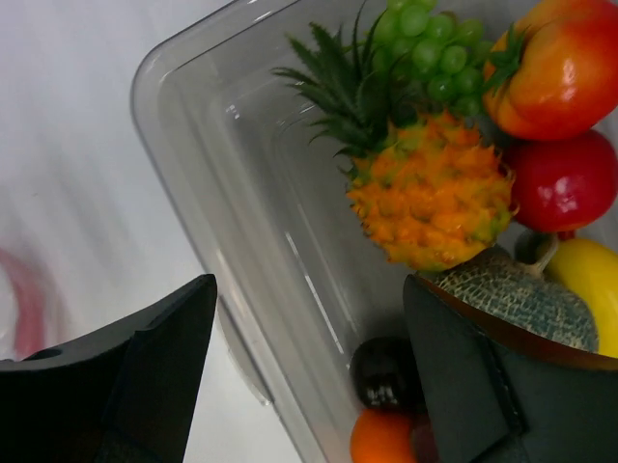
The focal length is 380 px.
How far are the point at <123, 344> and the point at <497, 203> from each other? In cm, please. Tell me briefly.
My estimate is 22.0 cm.
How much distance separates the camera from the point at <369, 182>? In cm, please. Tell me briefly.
Its depth is about 24.7 cm.
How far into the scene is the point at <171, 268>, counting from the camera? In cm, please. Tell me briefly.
I'd estimate 36.2 cm.
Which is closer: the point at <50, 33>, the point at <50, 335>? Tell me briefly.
The point at <50, 33> is closer to the camera.
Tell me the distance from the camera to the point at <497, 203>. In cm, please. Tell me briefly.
It's roughly 23.1 cm from the lens.
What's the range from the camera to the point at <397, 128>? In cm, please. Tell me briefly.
23.6 cm, roughly.
